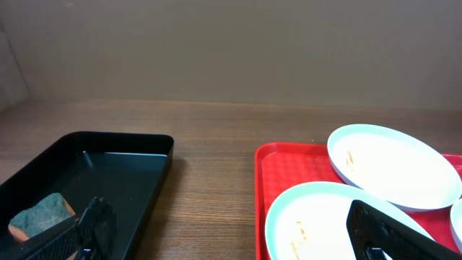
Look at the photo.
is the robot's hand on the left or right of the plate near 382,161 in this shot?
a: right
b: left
b: left
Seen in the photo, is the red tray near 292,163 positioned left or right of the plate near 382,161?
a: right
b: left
b: left
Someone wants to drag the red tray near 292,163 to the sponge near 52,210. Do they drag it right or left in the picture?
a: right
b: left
b: left
